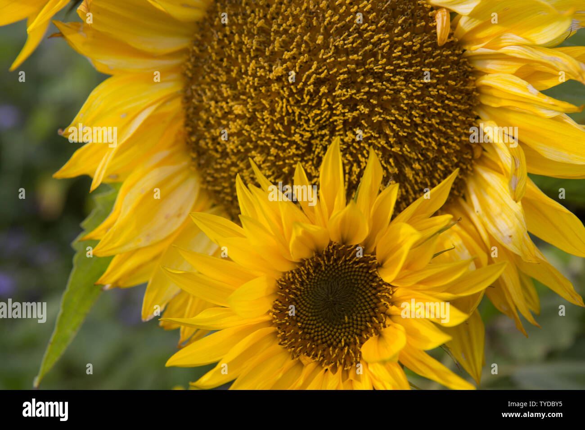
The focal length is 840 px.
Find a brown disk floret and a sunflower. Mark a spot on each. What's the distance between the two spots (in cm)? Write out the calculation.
Brown disk floret: at (331, 306), depth: about 33.5 cm
Sunflower: at (325, 287), depth: about 33.7 cm
Difference in the image plane: about 0.8 cm
Depth difference = 33.7 - 33.5 = 0.2 cm
Straight-line distance = sqrt(difference in the image plane^2 + depth difference^2) = sqrt(0.8^2 + 0.2^2) = 0.8 cm
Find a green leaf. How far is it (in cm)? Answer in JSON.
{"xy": [79, 286], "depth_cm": 37.8}
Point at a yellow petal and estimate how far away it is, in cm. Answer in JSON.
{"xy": [216, 319], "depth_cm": 33.5}
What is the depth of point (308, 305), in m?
0.338
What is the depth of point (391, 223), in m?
0.332
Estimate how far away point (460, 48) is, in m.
0.346
